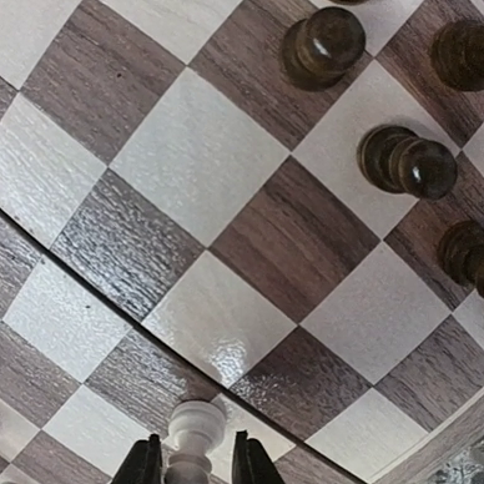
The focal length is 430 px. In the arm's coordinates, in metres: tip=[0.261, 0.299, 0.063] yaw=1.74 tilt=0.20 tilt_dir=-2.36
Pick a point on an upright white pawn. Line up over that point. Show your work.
Upright white pawn: pixel (192, 433)
Going straight down, the gripper lands at: (196, 457)
Error right in the picture ≈ -0.002 m
Error up in the picture ≈ -0.003 m
Picture right, in the arm's axes = (cos(yaw), sin(yaw)) = (cos(1.74), sin(1.74)) = (-0.168, 0.986)
Picture up, in the arm's axes = (-sin(yaw), cos(yaw)) = (-0.986, -0.168)
Move = error right × picture right + error up × picture up = -0.002 × (-0.168, 0.986) + (-0.003) × (-0.986, -0.168) = (0.003, -0.001) m
Goal = tip + move = (0.261, 0.299) + (0.003, -0.001) = (0.264, 0.298) m
Distance to move = √(0.003² + (-0.001)²) = 0.003 m
Lined up before moving (within 0.02 m)? 0.003 < 0.02, so yes
